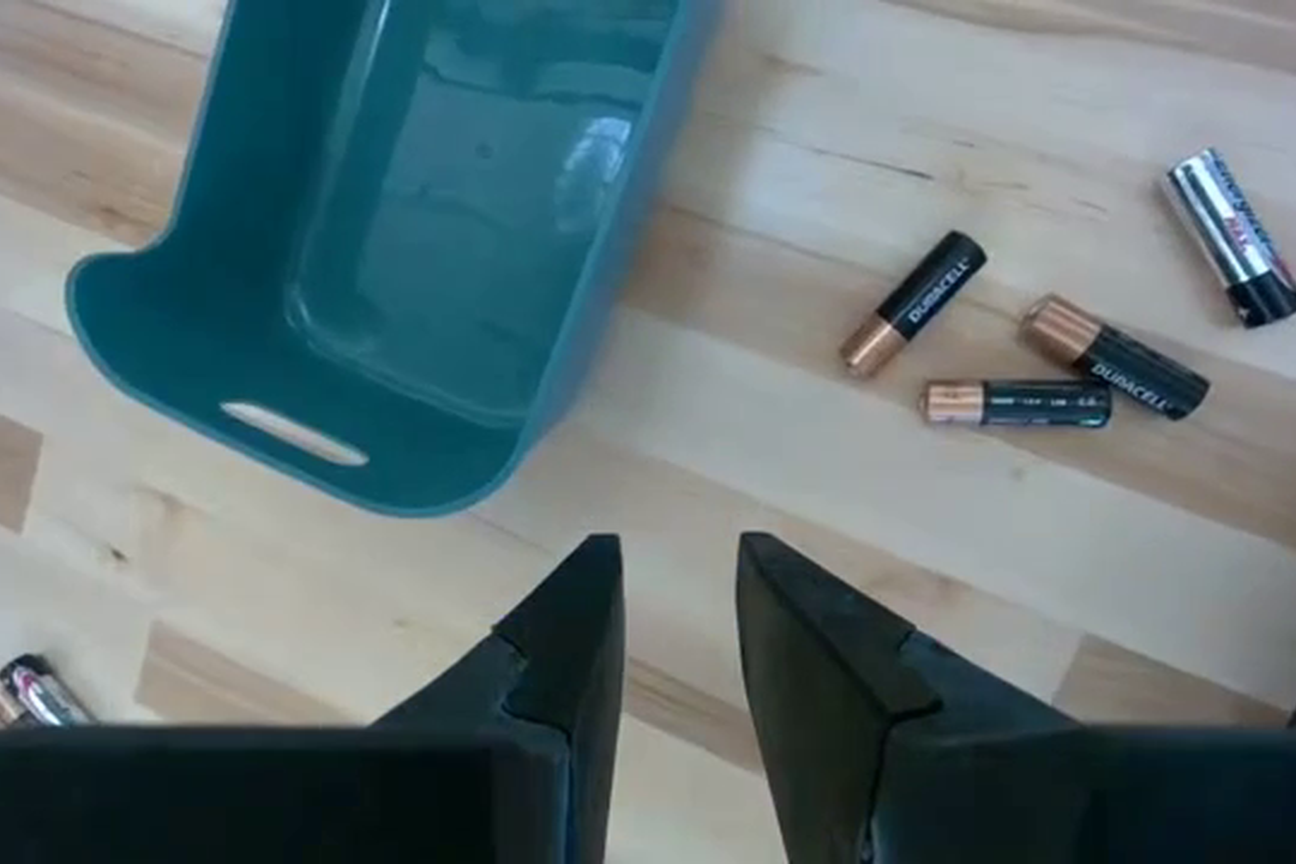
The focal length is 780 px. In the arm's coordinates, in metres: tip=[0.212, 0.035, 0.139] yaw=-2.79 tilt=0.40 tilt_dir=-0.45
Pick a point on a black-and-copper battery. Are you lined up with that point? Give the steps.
Black-and-copper battery: at (951, 265)
Where the gripper would land: (760, 461)
Error right in the image ≈ 0.054 m
Error up in the image ≈ 0.059 m
Image right, in the arm's axes = (cos(yaw), sin(yaw)) = (cos(-2.79), sin(-2.79)) = (-0.939, -0.344)
Image up, in the arm's axes = (-sin(yaw), cos(yaw)) = (0.344, -0.939)
Move = error right × image right + error up × image up = 0.054 × (-0.939, -0.344) + 0.059 × (0.344, -0.939) = (-0.030, -0.074) m
New position = tip + move = (0.212, 0.035) + (-0.030, -0.074) = (0.182, -0.039) m
Distance to move = √((-0.030)² + (-0.074)²) = 0.080 m
Lined up (within 0.02 m)? 0.080 ≥ 0.02, so no
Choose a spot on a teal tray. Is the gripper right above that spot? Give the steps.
Teal tray: at (354, 320)
Where the gripper would land: (760, 461)
Error right in the image ≈ -0.142 m
Error up in the image ≈ 0.047 m
Image right, in the arm's axes = (cos(yaw), sin(yaw)) = (cos(-2.79), sin(-2.79)) = (-0.939, -0.344)
Image up, in the arm's axes = (-sin(yaw), cos(yaw)) = (0.344, -0.939)
Move = error right × image right + error up × image up = -0.142 × (-0.939, -0.344) + 0.047 × (0.344, -0.939) = (0.150, 0.005) m
New position = tip + move = (0.212, 0.035) + (0.150, 0.005) = (0.362, 0.040) m
Distance to move = √(0.150² + 0.005²) = 0.150 m
Lined up (within 0.02 m)? 0.150 ≥ 0.02, so no
